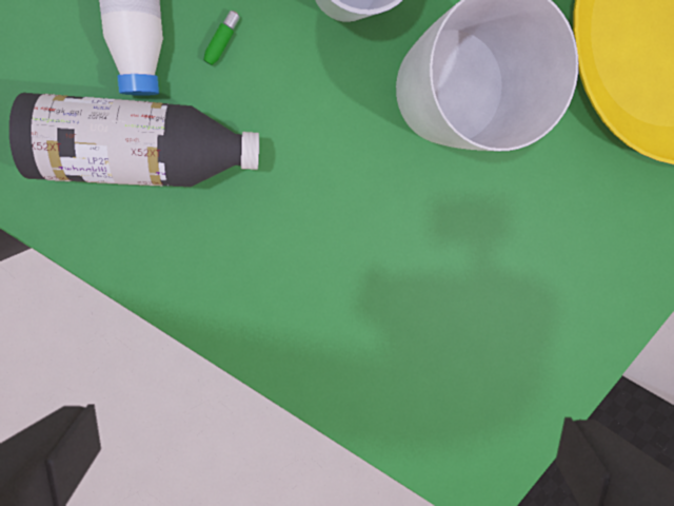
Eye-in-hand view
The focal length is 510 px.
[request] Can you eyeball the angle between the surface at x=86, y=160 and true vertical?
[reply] 62°.
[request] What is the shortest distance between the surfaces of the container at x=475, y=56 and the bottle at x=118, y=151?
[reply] 13 centimeters.
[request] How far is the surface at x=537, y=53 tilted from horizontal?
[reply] 87°.
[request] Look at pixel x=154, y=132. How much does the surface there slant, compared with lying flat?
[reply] 15°.
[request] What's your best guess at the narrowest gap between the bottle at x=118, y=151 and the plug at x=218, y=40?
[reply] 4 centimeters.
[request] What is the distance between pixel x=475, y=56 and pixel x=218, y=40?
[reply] 23 centimeters.
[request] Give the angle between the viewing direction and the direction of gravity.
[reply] 15°.
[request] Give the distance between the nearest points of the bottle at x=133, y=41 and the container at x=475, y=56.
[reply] 20 centimeters.
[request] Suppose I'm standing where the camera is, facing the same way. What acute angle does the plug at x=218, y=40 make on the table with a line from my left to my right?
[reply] 59°.
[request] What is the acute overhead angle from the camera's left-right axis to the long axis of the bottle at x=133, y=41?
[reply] 88°.
